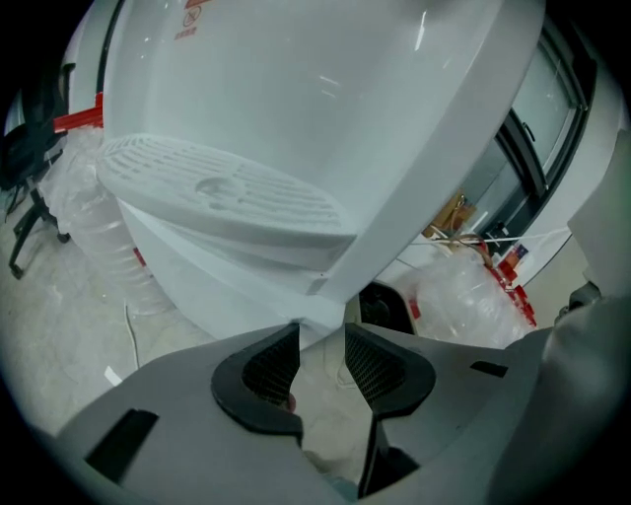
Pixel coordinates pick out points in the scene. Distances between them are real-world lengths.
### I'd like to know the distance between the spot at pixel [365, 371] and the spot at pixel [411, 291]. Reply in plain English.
Close to 44.1 cm.

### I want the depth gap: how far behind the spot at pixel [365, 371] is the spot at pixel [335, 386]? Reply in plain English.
29.0 cm, approximately.

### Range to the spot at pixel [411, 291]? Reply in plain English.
The camera is 42.0 cm from the spot at pixel [411, 291].

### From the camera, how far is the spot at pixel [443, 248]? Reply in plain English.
The camera is 41.5 cm from the spot at pixel [443, 248].

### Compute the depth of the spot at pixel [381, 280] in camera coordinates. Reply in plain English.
Looks like 44.8 cm.

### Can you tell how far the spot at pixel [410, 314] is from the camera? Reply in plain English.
Somewhere near 38.1 cm.

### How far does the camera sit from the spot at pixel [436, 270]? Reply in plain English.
Around 38.9 cm.

